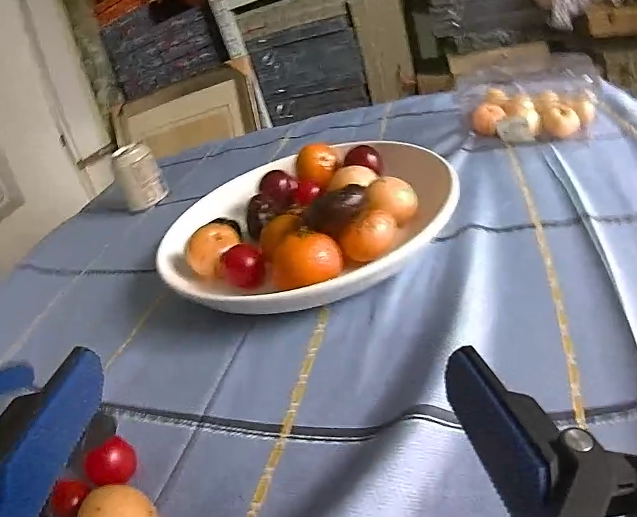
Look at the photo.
Q: So how far away from us is point column 408, row 513 in this picture?
A. 102 mm
B. 150 mm
C. 322 mm
D. 220 mm
A: B. 150 mm
Q: Guess how far point column 243, row 142 is from the lens.
A. 696 mm
B. 428 mm
C. 1844 mm
D. 1133 mm
A: A. 696 mm
Q: What is the distance between point column 233, row 213 and point column 551, row 113, measured point to point?
A. 362 mm
B. 748 mm
A: A. 362 mm
